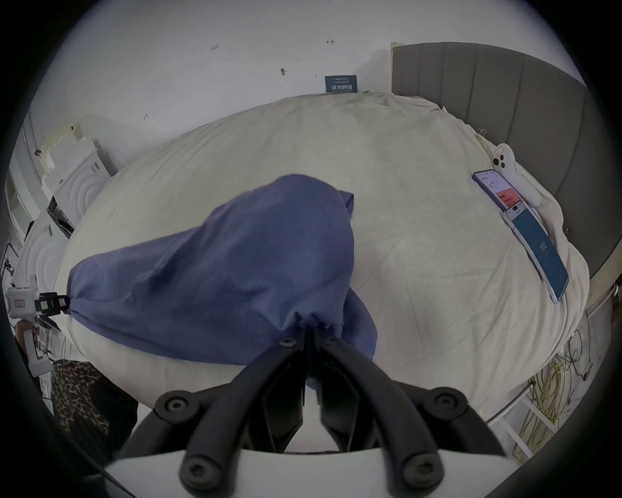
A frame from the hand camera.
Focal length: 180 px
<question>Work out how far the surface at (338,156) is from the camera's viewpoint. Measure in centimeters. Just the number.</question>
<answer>27.1</answer>
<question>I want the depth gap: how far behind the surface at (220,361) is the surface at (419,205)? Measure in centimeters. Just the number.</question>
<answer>6.1</answer>
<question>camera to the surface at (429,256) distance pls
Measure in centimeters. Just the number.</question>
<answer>15.8</answer>
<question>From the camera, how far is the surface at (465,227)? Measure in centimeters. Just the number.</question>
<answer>16.7</answer>
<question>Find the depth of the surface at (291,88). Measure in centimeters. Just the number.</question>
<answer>76.7</answer>
